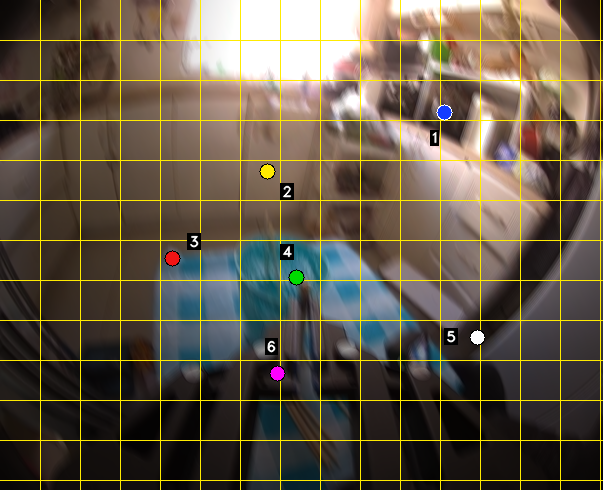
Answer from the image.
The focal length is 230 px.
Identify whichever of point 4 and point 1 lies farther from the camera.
point 1
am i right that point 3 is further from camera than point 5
no
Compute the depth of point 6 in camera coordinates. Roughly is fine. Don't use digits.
seventy-one millimetres
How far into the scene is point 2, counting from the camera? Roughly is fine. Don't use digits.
one thousand one hundred eighty-seven millimetres
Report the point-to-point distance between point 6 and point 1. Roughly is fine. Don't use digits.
one thousand three hundred seventy millimetres
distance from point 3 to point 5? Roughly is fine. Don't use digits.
one thousand four hundred fifty-one millimetres
